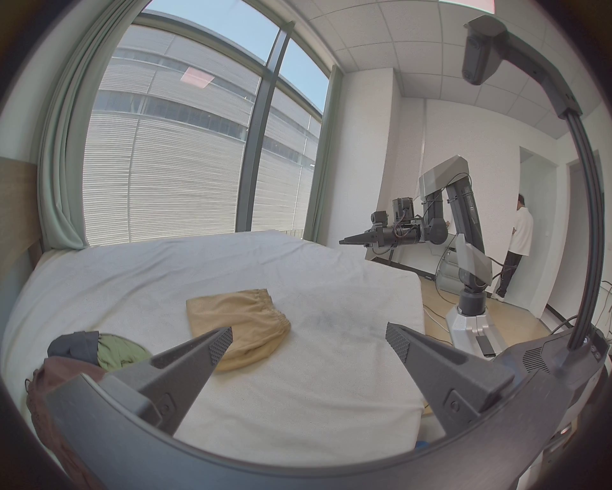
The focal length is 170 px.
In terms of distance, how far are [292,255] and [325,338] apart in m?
0.685

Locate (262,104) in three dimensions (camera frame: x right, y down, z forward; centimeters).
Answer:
(-41.5, -134.2, 124.2)

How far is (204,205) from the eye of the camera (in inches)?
48.73

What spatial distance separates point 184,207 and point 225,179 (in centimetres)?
44.5

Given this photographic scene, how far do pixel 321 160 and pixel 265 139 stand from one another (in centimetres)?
79.7

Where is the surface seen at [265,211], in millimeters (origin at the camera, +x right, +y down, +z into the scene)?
(-429, -372, 1729)

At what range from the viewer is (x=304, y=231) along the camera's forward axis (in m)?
2.196

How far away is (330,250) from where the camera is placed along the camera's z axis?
134.3cm

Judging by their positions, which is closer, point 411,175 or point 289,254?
point 289,254

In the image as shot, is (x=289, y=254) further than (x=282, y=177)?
No

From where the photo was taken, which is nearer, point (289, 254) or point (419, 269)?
point (289, 254)

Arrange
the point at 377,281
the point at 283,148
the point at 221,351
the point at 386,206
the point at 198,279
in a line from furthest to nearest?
the point at 386,206
the point at 283,148
the point at 377,281
the point at 198,279
the point at 221,351

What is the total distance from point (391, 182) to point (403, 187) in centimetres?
23.6

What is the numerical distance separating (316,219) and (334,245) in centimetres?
43.4

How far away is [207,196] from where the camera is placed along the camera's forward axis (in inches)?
48.67

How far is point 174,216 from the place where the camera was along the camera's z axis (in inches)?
41.24

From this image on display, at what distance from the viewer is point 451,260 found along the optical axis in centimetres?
176.4

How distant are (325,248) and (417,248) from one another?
1837 millimetres

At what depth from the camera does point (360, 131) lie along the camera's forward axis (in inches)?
72.02

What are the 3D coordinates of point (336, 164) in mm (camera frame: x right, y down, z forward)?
(402, -1082, 2050)

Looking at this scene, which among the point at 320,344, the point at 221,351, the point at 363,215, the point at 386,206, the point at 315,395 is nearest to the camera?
the point at 221,351

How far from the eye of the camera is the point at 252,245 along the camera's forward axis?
109.9 cm

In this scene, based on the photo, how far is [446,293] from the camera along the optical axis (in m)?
1.797
